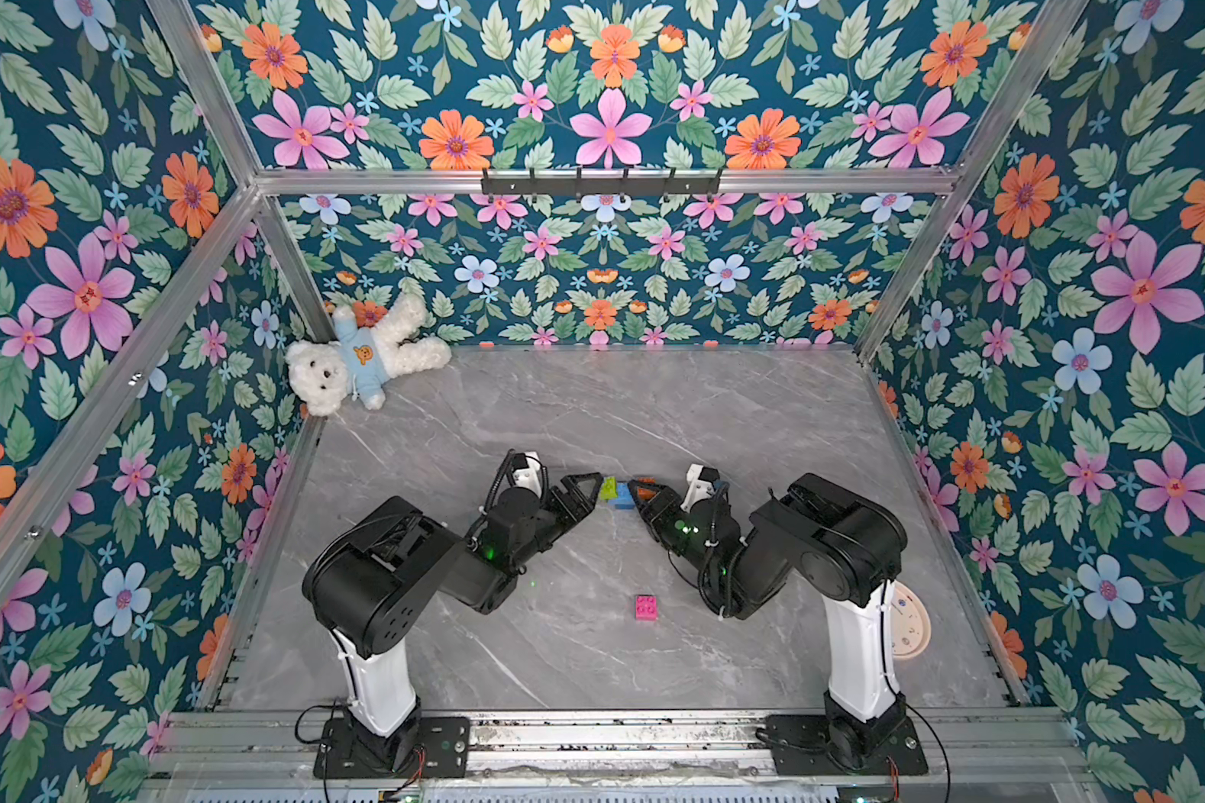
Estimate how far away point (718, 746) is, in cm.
76.3
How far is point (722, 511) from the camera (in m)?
0.780
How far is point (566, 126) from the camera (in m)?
0.892
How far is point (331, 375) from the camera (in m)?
1.060
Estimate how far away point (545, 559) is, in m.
0.929
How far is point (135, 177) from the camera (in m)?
0.726
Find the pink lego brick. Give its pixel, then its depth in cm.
(647, 607), 85.7 cm
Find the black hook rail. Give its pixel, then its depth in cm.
(627, 185), 92.9 cm
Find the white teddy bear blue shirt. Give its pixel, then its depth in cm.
(356, 362), 109.9 cm
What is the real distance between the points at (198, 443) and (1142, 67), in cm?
134.6
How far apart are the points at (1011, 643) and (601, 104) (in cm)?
105.0
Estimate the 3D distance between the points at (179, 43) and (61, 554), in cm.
68.5
